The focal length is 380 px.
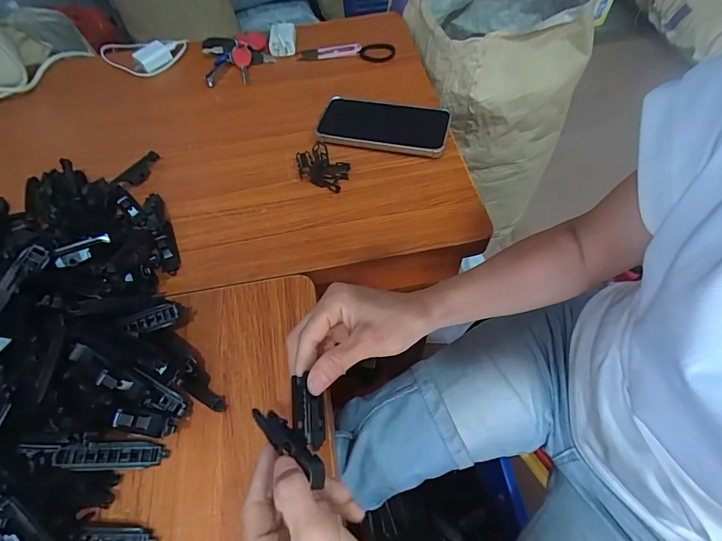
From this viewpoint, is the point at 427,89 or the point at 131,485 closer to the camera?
the point at 131,485

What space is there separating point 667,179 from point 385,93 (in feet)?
1.409

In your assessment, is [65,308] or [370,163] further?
[370,163]

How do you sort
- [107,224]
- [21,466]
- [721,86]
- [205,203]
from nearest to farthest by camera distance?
[721,86] → [21,466] → [107,224] → [205,203]

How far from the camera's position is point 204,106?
561mm

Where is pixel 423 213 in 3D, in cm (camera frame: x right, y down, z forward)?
(7.1, -6.4, 43.1)

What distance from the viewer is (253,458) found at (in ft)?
1.026

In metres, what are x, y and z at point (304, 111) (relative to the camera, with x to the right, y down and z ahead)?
(-0.080, -0.226, 0.542)

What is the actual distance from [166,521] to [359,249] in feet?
0.939

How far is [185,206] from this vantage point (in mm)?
460

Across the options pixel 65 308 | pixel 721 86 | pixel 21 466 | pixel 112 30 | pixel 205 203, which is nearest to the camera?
pixel 721 86

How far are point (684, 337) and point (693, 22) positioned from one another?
1751 mm

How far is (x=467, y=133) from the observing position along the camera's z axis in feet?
2.140

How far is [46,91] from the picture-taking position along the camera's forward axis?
24.93 inches

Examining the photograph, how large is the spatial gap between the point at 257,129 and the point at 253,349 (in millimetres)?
318

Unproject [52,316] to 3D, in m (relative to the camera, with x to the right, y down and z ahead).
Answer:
(-0.258, 0.039, 0.321)

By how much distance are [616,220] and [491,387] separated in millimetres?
215

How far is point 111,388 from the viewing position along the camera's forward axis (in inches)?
12.07

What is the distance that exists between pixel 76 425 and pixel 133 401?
4.1 centimetres

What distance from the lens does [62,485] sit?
29.1cm

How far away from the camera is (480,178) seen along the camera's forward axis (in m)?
0.729

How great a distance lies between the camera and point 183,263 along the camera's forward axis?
41.5cm

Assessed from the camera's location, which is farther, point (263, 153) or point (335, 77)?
point (335, 77)
